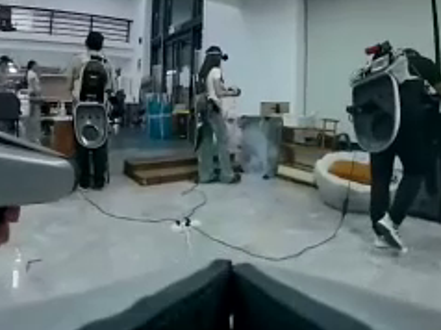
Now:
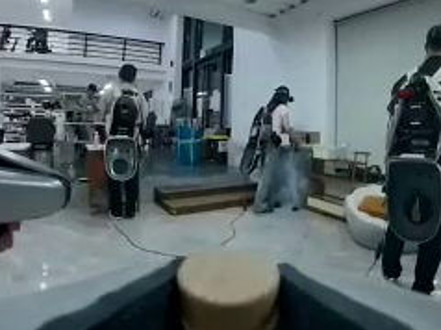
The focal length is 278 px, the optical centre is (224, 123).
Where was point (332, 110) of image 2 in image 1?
[301, 80]
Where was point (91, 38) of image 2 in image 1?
[57, 15]
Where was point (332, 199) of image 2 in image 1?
[302, 166]
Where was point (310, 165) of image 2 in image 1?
[280, 134]
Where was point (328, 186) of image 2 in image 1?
[298, 154]
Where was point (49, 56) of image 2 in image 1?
[13, 34]
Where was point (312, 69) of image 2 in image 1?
[281, 40]
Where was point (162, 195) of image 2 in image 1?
[132, 166]
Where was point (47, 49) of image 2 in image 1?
[11, 27]
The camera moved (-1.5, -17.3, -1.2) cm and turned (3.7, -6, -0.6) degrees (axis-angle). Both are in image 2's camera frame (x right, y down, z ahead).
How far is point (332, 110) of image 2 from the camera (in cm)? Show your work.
In image 1: (301, 80)
Lens distortion: small
Corrected for the turn = (301, 80) rotated by (-3.7, 6, 0.6) degrees = (333, 98)
Parallax in y = 98 - 110 = -12 px
Pixels from centre = 98 - 123 = -25 px
Depth = (focal length * move down - pixels from centre * move ahead) / parallax = (278 * (-17.3) - (-25) * (-1.2)) / (-12) = (-4809.4 - 30) / (-12) = -4839.4 / (-12) = 403.3 cm
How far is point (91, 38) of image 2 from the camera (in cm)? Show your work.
In image 1: (57, 15)
Lens distortion: too large to triangulate
Estimated depth: about 935.5 cm
